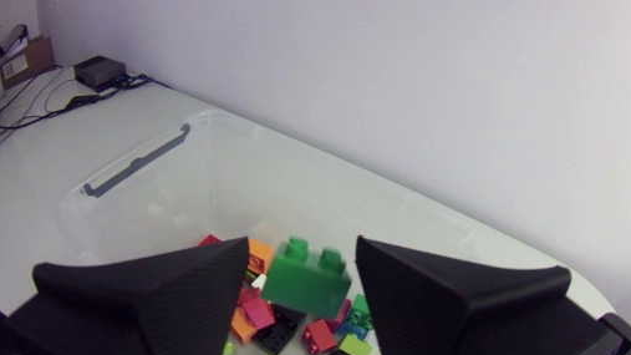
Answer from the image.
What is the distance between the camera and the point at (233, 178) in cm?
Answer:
28.7cm.
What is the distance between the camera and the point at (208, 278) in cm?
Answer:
7.6cm.
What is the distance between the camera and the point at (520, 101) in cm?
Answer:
33.1cm.
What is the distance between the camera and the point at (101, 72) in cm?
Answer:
61.7cm.
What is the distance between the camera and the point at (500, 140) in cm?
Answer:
38.0cm.
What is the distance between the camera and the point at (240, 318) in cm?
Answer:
25.3cm.
